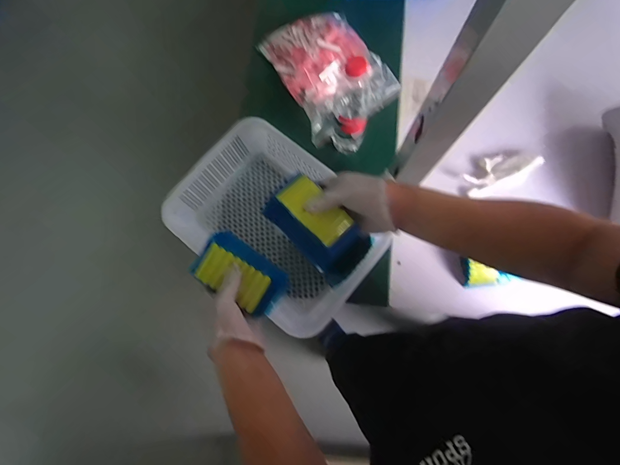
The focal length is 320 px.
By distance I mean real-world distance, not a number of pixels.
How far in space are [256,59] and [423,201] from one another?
629mm

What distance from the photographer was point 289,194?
0.429m

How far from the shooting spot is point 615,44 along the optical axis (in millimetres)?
1209

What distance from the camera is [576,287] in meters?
0.352

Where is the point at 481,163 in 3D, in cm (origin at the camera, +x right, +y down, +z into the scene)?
(35.1, -14.1, 66.6)

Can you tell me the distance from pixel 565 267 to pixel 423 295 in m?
0.317

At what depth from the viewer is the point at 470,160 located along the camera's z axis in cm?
67.9

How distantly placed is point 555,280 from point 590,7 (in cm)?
132.7

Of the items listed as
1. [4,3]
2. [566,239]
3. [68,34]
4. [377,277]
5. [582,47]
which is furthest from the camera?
[68,34]

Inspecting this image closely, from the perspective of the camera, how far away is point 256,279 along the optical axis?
0.420 meters

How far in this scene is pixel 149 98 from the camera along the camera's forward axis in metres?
1.645

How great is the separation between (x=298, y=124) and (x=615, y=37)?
1.293 m

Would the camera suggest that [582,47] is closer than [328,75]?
No

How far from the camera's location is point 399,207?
1.240ft

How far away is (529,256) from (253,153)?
0.518 meters

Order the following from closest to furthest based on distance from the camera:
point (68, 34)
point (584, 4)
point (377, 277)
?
point (377, 277), point (584, 4), point (68, 34)

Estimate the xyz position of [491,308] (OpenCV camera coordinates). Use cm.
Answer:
(33.5, 13.9, 59.9)

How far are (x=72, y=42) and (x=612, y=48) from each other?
2929mm

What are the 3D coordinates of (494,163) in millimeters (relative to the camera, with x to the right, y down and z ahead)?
(382, -144, 676)

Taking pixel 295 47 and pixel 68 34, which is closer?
pixel 295 47

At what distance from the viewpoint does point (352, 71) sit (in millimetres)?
473

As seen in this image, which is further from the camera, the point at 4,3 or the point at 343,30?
the point at 4,3

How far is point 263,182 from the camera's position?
2.222 feet
